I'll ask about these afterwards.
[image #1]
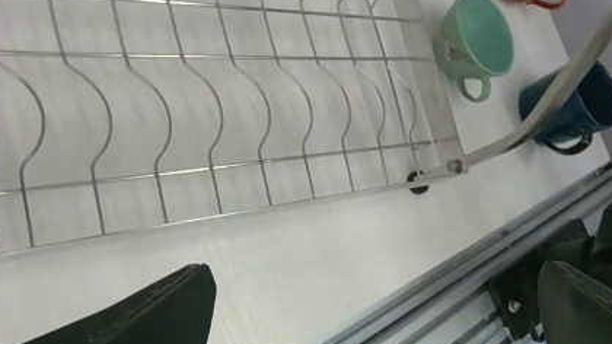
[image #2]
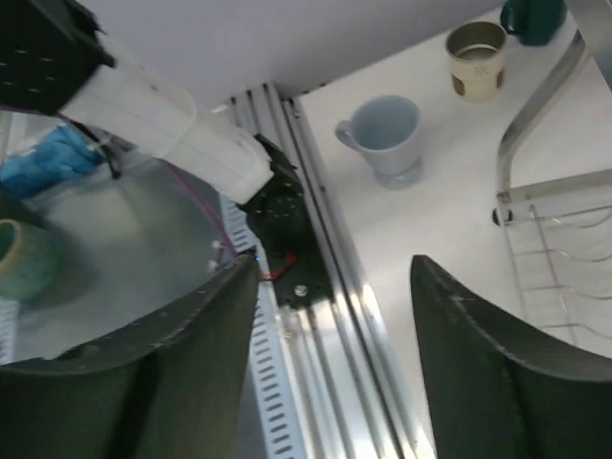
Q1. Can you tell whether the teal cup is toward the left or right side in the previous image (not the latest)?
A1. Right.

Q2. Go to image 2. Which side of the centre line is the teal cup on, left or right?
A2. Left.

